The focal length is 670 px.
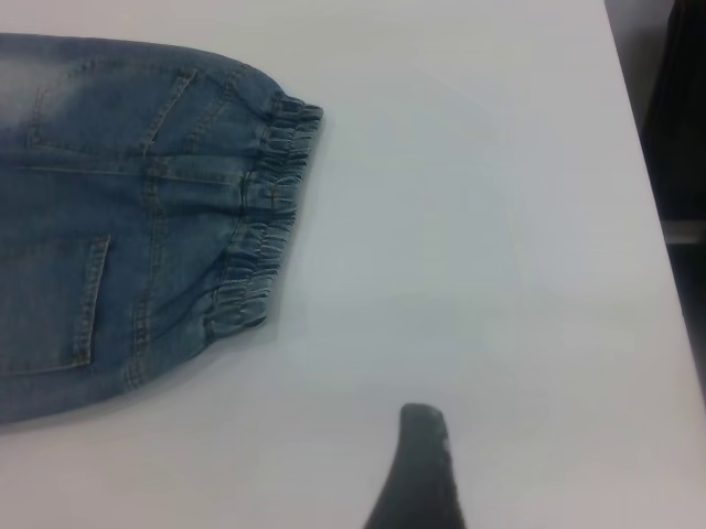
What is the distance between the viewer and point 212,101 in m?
0.561

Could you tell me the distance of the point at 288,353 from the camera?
0.448 m

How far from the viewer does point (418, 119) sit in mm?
551

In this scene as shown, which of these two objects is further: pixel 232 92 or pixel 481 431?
pixel 232 92

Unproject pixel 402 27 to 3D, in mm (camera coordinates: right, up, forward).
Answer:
(50, 222, 614)

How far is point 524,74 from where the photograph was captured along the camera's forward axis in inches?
22.25

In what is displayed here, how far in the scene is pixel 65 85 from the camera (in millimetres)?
595

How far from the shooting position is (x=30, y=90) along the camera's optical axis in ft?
1.963

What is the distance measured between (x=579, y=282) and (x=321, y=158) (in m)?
0.219

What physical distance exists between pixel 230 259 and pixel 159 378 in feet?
0.317

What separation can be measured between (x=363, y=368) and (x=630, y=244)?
0.205 m

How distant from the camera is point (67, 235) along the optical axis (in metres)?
0.519

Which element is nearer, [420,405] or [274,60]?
[420,405]

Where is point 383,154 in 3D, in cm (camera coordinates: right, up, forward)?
(2.9, 9.2, 53.4)

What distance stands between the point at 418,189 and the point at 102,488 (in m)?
0.299

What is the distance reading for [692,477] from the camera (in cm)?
38.2

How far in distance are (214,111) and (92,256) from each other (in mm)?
154

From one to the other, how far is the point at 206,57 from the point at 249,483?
364mm

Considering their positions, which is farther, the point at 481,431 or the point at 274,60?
the point at 274,60

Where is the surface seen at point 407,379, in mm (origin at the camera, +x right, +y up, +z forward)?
(39, -70, 430)

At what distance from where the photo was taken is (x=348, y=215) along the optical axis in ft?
1.657
